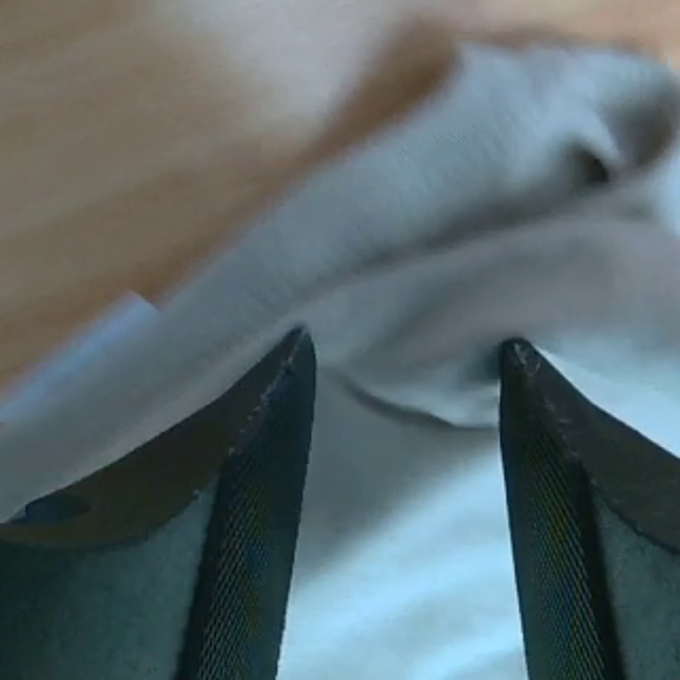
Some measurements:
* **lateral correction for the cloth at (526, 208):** right: 2.3 cm
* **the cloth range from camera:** 15.7 cm
